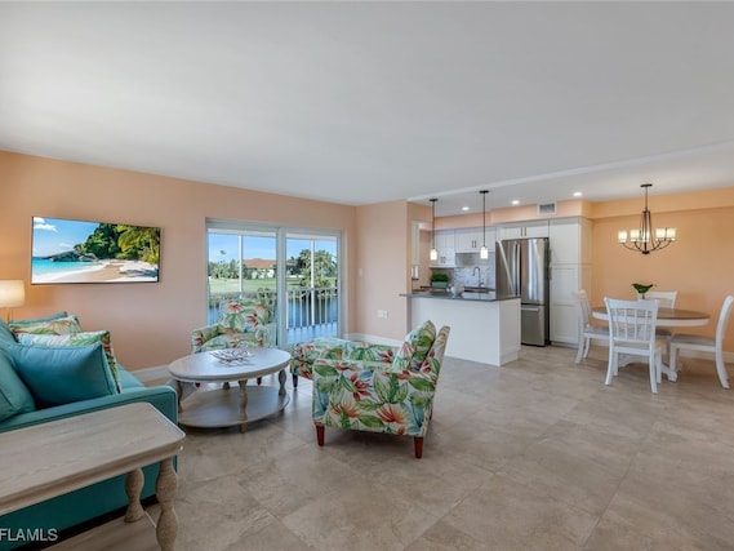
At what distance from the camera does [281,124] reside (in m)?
2.93

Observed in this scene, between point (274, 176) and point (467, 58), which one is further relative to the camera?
point (274, 176)

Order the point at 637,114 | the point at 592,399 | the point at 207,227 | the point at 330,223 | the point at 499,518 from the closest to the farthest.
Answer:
the point at 499,518 → the point at 637,114 → the point at 592,399 → the point at 207,227 → the point at 330,223

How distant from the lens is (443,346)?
270cm

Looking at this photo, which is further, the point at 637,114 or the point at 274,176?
the point at 274,176

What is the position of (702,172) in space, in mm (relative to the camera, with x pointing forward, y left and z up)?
(4075, -3993, 1227)

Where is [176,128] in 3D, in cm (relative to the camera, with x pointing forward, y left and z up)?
(303, 157, 122)

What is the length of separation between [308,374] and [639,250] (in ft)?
18.2

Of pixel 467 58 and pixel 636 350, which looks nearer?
pixel 467 58

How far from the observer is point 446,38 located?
183cm

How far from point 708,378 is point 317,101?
17.9 feet

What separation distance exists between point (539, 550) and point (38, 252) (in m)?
4.89

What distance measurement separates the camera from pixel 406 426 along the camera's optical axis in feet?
8.40

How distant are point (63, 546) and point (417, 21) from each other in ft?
9.83

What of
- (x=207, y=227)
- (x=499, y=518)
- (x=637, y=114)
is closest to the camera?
(x=499, y=518)

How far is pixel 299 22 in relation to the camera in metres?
1.73

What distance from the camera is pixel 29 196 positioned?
375 centimetres

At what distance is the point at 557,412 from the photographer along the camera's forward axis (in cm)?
331

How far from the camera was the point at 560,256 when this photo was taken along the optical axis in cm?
602

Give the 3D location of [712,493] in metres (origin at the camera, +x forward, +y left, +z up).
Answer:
(2.07, -2.10, -1.32)

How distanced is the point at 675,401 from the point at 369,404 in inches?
129

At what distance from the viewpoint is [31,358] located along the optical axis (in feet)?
6.25

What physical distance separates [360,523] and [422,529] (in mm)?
332
